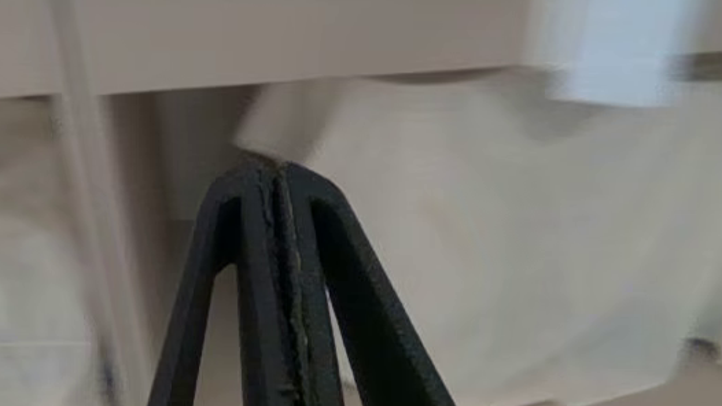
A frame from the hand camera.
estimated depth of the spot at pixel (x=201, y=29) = 59.0 centimetres
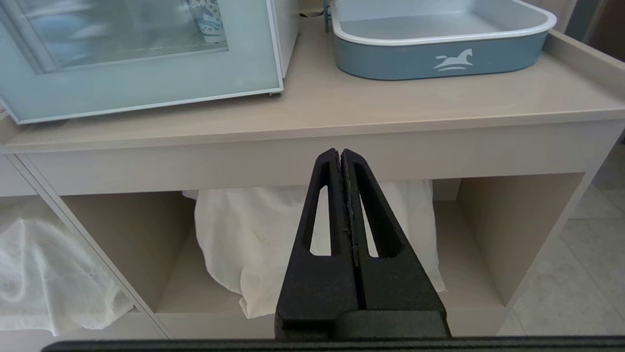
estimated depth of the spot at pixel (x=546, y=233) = 55.6 centimetres
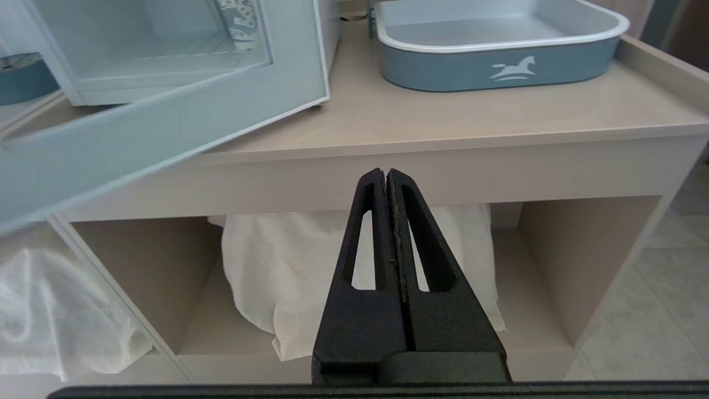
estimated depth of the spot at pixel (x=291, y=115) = 47.5 centimetres
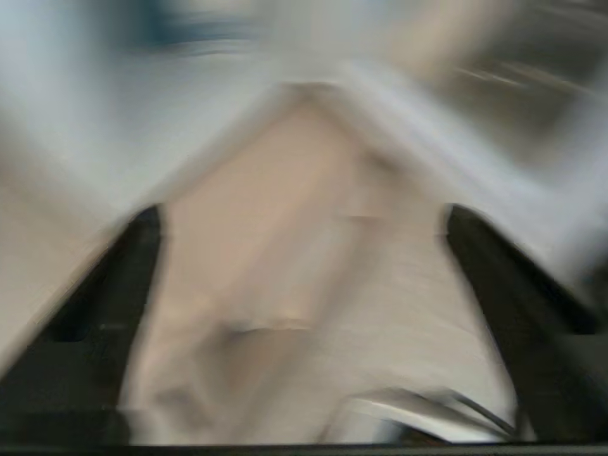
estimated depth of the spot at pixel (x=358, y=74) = 52.4 centimetres
